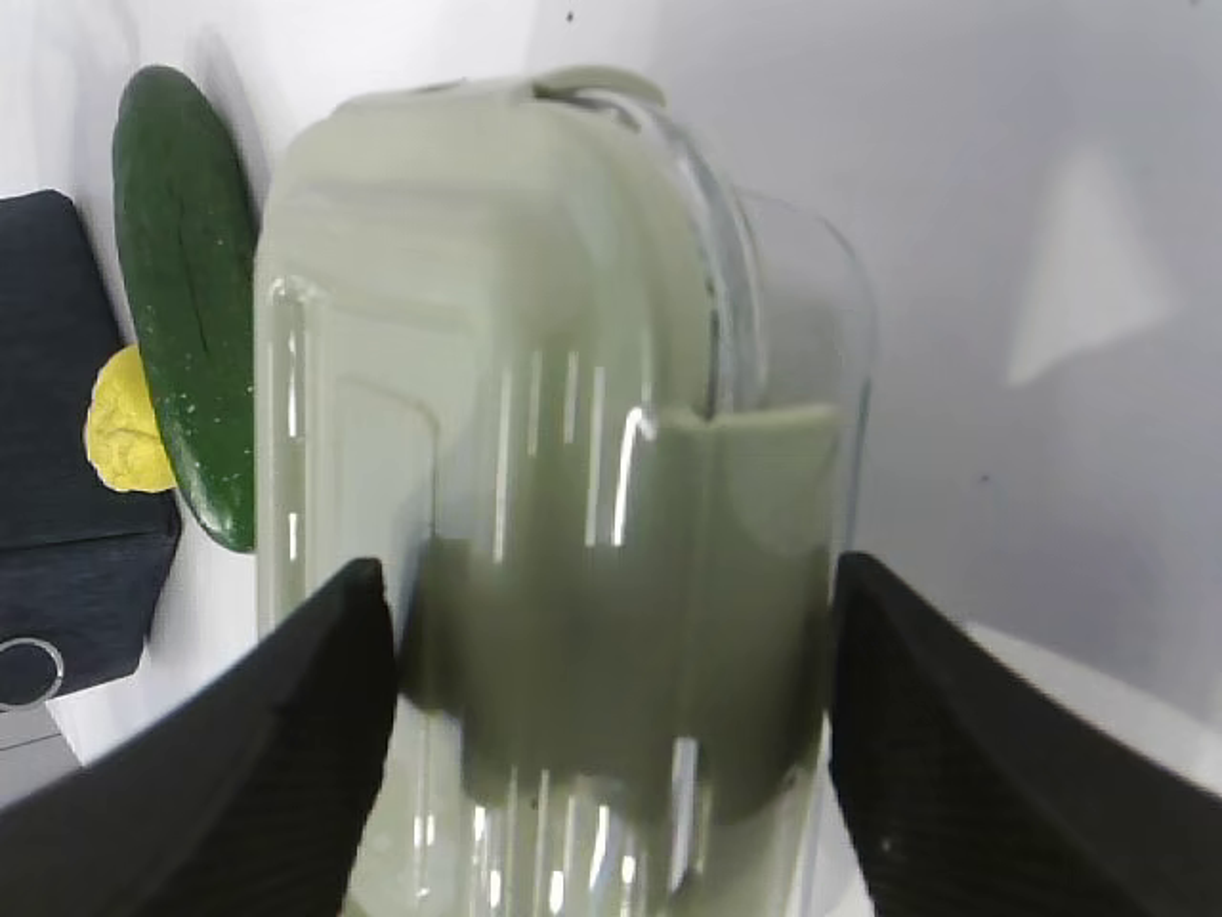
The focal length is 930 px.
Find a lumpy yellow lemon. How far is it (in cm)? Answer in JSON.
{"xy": [125, 449], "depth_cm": 32.4}
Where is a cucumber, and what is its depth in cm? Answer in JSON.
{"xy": [184, 218], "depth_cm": 29.0}
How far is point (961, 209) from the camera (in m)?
0.122
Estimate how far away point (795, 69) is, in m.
0.140
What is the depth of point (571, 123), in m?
0.097
